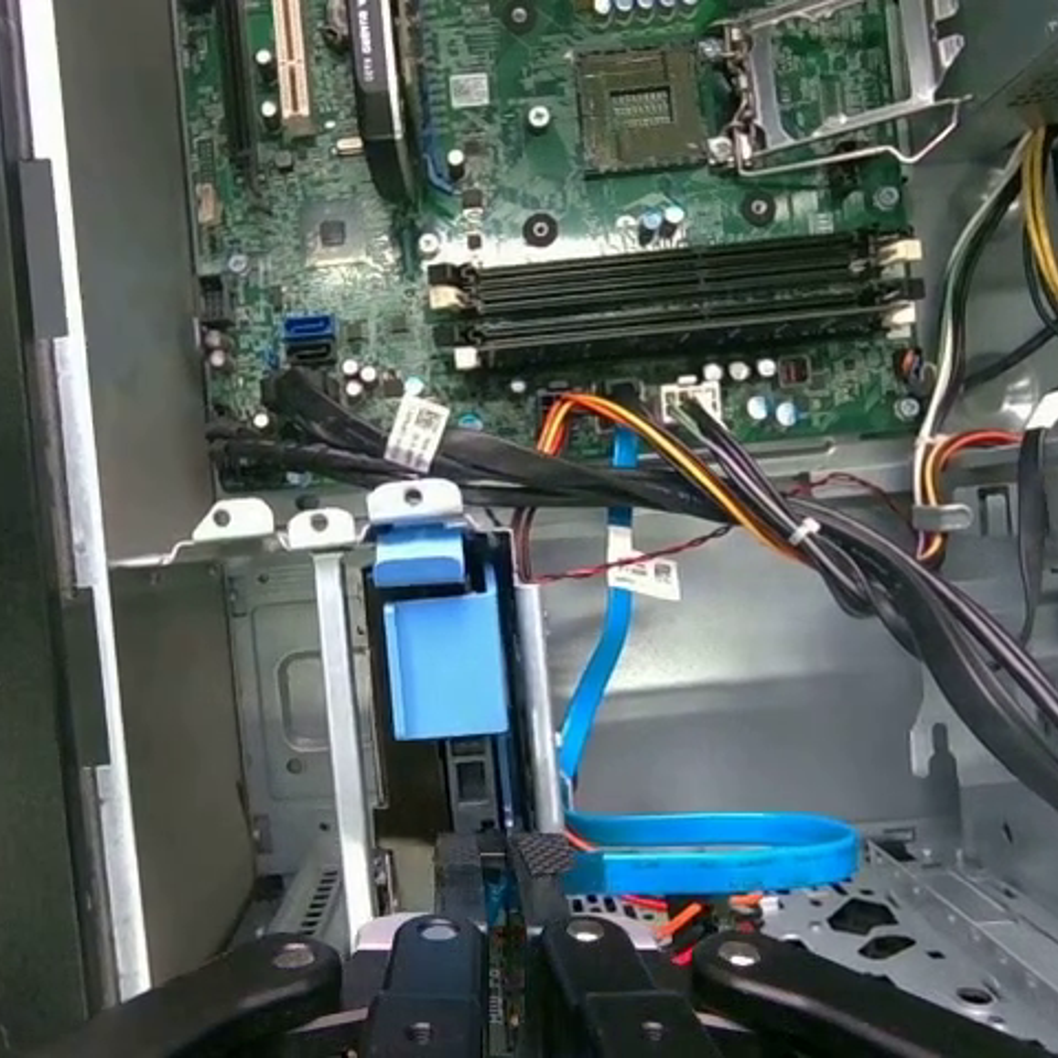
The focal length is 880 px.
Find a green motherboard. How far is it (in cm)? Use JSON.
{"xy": [565, 120], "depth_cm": 29.9}
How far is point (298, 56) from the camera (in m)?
0.287
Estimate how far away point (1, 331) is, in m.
0.148
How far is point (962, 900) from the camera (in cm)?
27.1
